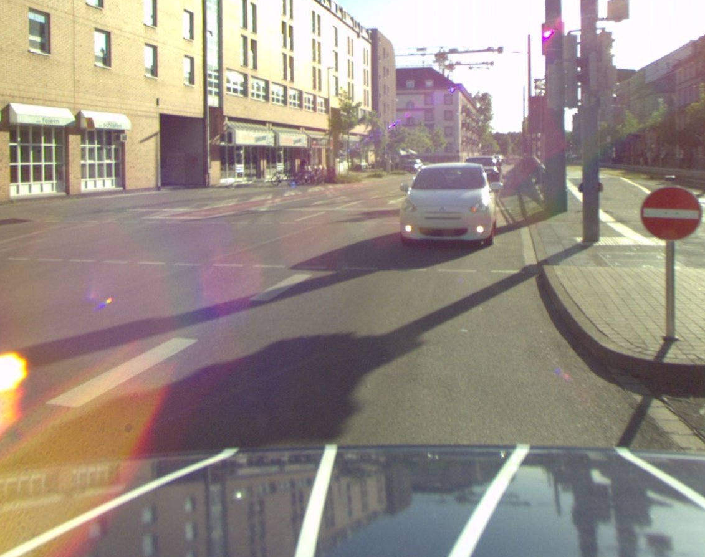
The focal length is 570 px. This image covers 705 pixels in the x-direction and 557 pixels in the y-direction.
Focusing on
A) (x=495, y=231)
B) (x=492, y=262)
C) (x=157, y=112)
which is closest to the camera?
(x=492, y=262)

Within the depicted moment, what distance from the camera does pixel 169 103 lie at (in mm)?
30388

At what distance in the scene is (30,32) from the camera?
2086 centimetres

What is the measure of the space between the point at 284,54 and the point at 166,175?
55.3 feet

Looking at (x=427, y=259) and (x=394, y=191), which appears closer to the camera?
(x=427, y=259)

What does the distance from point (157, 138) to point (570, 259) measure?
26015 millimetres

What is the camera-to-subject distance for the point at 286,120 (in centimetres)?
4679

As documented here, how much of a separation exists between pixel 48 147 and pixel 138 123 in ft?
17.9

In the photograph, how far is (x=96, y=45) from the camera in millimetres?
24270

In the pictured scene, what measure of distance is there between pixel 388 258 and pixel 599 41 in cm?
527

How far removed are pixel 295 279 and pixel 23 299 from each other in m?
3.60

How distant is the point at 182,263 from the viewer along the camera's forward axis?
392 inches

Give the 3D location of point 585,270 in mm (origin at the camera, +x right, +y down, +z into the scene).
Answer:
(3194, -164, 8182)

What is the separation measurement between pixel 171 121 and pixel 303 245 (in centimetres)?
2759

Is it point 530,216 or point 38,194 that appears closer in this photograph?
point 530,216

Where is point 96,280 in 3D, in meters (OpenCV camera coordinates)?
(-3.93, 0.00, 8.63)

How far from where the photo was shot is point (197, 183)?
3561cm

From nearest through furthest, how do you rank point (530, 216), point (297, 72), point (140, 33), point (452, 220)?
point (452, 220) < point (530, 216) < point (140, 33) < point (297, 72)

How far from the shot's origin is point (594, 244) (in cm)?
1010

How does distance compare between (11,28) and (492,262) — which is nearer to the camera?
(492,262)

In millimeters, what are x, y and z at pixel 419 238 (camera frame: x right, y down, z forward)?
(1192, -788, 10738)

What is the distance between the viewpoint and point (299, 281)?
27.0 ft

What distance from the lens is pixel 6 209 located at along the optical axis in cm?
2007
